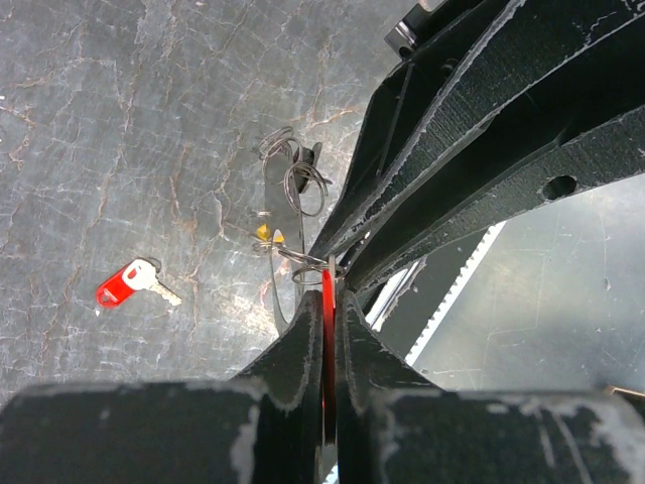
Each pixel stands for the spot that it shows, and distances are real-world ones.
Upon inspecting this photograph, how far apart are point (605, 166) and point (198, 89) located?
0.32 meters

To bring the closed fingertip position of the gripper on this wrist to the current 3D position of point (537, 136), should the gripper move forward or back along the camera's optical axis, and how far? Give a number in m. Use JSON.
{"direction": "back", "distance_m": 0.023}

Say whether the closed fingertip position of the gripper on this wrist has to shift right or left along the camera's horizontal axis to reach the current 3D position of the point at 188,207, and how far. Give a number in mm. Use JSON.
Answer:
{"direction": "left", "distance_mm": 117}

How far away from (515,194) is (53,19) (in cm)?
36.0

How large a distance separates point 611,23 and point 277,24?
0.32 meters

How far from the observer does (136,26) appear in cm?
34.3

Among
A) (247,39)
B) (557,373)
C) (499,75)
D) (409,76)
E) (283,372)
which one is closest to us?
(283,372)

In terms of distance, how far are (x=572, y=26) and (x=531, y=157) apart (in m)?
0.04

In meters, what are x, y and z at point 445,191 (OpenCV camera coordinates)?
(0.041, -0.017, 0.144)

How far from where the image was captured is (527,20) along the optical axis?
0.10 m

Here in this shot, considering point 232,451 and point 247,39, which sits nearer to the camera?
point 232,451

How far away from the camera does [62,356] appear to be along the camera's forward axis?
37.1 centimetres

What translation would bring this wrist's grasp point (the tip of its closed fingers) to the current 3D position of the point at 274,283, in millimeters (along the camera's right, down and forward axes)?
(-47, 20, 259)

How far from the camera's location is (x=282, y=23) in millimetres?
371

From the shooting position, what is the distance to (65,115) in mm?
341

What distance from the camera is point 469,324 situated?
47.1 cm

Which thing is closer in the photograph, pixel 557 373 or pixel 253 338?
pixel 253 338

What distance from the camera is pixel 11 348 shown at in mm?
360

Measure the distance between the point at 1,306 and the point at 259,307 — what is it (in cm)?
20.6

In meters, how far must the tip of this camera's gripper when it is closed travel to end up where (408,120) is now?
0.07

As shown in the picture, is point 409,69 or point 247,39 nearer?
point 409,69

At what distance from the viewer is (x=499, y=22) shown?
10.4cm

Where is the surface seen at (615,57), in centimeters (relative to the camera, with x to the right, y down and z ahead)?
(7.6, -4.8, 10.9)

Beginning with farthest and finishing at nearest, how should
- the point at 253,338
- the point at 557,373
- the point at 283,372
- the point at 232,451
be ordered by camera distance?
1. the point at 557,373
2. the point at 253,338
3. the point at 283,372
4. the point at 232,451

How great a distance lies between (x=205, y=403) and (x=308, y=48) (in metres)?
0.39

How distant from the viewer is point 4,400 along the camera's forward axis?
366 mm

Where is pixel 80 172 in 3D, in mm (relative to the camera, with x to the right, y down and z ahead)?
(-192, -55, 351)
